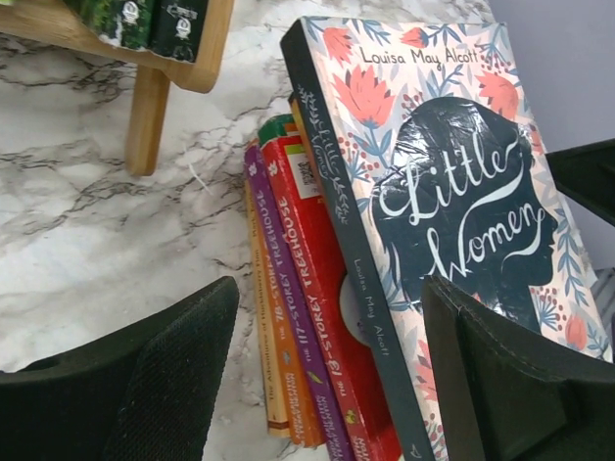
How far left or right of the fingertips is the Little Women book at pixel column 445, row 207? Right 5.2 centimetres
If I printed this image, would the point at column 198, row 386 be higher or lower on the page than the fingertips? Lower
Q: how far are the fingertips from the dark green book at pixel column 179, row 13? 10.7 centimetres
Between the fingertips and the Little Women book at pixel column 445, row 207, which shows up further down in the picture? The fingertips
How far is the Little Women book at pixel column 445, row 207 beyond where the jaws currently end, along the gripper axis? 5.2 centimetres
